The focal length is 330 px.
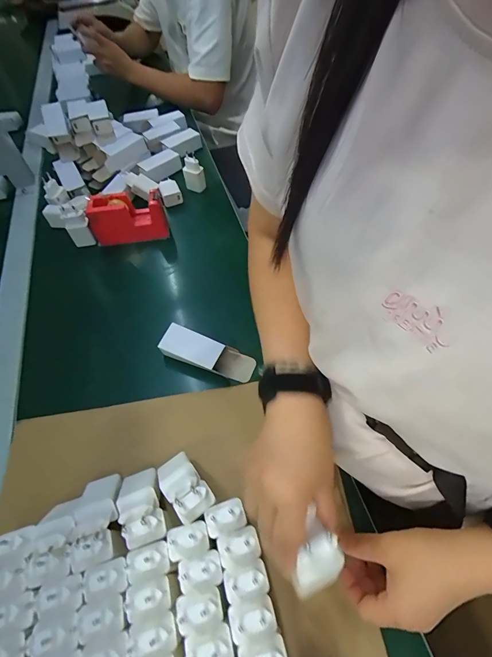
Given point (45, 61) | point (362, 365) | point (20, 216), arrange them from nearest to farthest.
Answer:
point (362, 365)
point (20, 216)
point (45, 61)

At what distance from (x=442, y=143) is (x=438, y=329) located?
80mm

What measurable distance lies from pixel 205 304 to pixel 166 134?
0.435 meters

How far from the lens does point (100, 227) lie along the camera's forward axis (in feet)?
1.977

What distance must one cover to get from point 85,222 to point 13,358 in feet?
1.016

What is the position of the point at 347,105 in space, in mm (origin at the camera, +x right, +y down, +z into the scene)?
(49, -108, 160)

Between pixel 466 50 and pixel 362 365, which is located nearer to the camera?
pixel 466 50

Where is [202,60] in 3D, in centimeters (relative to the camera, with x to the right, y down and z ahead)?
(-10.9, -67.1, 82.5)

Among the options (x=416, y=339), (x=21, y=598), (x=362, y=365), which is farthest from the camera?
(x=21, y=598)

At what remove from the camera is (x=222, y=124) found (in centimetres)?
109.8

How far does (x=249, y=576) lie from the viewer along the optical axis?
290 millimetres

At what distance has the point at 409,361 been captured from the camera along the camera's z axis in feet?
0.575

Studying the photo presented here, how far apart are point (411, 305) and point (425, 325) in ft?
0.040

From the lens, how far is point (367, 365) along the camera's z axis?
20.2cm

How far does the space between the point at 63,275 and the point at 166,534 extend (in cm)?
51.2

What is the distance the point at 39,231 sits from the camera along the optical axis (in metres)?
0.645

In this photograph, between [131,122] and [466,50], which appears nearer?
[466,50]

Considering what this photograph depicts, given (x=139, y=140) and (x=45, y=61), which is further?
(x=45, y=61)

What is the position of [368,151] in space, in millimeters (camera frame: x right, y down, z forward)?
(58, -84, 155)

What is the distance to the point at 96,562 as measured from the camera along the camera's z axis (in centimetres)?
31.1

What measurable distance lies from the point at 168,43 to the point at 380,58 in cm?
123.1

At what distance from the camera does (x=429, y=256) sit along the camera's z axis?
0.149 meters

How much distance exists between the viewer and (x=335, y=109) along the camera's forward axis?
16.2cm
